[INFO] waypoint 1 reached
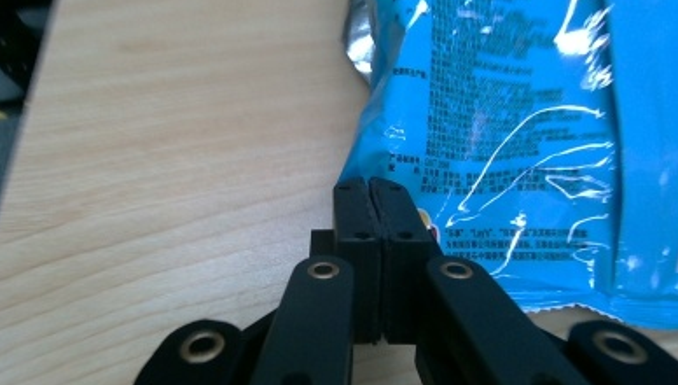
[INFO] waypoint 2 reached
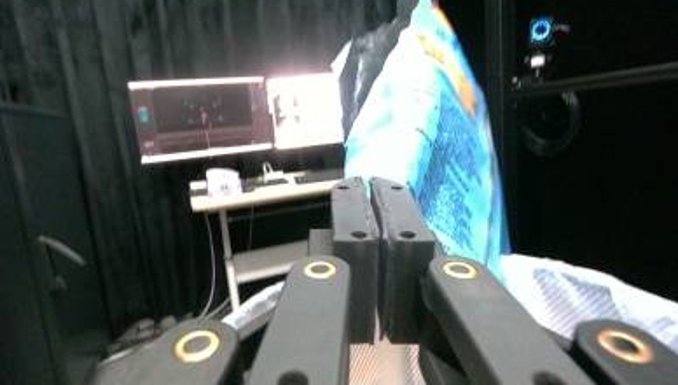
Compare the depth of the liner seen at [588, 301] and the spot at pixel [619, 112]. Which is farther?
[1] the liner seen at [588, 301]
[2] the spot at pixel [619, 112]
2
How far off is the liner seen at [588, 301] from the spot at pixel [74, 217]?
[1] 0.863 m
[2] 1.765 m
2
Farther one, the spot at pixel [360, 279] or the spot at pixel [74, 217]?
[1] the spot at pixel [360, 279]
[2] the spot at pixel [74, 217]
2
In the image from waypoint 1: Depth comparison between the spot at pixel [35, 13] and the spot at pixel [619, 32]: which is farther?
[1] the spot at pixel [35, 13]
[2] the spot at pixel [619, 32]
1
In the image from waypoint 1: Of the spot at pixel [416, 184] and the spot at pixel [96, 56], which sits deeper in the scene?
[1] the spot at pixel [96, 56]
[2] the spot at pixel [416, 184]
1
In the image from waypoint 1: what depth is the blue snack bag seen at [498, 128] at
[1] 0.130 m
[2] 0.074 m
1
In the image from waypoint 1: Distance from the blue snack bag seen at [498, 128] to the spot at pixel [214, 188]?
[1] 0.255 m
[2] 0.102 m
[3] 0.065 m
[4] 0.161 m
2
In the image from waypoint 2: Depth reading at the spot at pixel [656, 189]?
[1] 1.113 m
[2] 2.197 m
1
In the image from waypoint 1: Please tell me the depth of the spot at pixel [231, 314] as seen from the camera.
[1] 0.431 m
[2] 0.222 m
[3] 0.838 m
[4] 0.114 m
4
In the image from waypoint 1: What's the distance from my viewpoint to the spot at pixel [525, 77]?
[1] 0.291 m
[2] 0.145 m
2
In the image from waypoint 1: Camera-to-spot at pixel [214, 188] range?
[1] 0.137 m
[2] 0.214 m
1
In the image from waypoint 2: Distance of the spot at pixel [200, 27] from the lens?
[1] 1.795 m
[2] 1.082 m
1
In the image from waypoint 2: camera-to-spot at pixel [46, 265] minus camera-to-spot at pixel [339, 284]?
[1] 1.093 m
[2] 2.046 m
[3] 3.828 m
1
